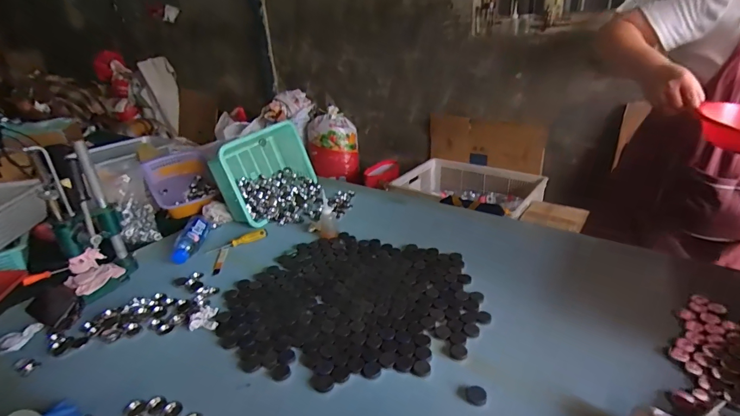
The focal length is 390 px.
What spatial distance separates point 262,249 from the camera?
1.15m

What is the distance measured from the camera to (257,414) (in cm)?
67.7

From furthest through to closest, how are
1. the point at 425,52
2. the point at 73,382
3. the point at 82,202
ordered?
the point at 425,52, the point at 82,202, the point at 73,382

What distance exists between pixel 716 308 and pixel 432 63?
190.8 cm

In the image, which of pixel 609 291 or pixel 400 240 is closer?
pixel 609 291

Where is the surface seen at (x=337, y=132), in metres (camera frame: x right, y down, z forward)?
(-0.235, -0.542, 2.762)

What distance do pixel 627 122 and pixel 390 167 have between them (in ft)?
4.42

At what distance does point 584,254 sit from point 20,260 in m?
1.60

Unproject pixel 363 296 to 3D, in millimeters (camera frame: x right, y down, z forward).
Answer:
(-15, 212, 925)

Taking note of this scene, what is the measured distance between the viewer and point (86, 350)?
2.810 feet

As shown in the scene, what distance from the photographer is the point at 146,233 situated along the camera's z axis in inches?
50.33

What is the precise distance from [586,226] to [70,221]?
1.48 metres

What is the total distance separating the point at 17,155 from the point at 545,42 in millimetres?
2444

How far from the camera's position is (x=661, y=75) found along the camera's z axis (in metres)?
0.79

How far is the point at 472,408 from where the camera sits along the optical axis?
26.04 inches

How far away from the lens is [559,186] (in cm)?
221.0

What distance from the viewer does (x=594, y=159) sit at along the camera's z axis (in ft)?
6.83

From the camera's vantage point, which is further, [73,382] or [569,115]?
[569,115]

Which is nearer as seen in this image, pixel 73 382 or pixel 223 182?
pixel 73 382

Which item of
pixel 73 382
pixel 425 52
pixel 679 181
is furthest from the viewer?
pixel 425 52

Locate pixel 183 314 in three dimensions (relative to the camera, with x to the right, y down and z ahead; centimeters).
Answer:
(-44.4, 25.3, 91.8)

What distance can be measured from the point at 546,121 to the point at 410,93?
853 millimetres

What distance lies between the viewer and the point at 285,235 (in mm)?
1223
